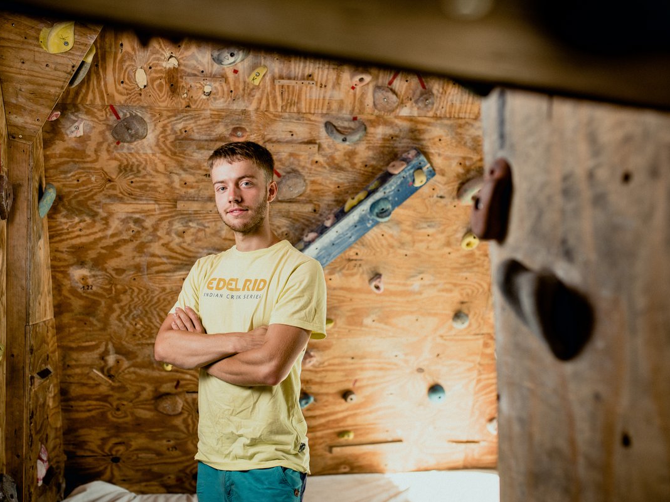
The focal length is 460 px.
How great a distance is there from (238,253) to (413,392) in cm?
163

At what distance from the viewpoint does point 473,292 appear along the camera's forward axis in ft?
8.90

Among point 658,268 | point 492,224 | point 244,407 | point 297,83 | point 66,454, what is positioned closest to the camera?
point 658,268

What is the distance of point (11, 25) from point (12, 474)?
1.93 meters

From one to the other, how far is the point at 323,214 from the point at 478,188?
813 mm

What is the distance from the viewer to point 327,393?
2719 mm

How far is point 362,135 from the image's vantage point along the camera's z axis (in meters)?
2.31

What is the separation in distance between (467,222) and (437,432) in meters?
1.35

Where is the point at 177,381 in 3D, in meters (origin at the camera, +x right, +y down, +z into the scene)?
(-0.89, 0.74, 2.56)

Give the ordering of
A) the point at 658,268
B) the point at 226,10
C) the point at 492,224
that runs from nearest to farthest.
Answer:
1. the point at 226,10
2. the point at 658,268
3. the point at 492,224

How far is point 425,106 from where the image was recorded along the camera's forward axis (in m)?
2.30

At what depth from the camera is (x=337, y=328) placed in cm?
263

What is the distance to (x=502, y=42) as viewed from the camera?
0.31 metres

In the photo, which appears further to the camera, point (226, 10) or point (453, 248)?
point (453, 248)

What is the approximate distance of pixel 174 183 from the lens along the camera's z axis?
2.29 meters

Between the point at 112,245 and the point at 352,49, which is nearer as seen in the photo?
the point at 352,49

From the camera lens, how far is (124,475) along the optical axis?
2639mm

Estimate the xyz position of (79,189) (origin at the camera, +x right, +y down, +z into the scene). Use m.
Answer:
(-1.27, -0.31, 2.24)

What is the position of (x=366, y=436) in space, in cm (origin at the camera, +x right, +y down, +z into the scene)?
(19, 115, 283)

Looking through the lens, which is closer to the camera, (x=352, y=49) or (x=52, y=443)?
(x=352, y=49)

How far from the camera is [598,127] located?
1.27 feet

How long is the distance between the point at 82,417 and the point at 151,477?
536mm

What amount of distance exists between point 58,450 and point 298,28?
2968mm
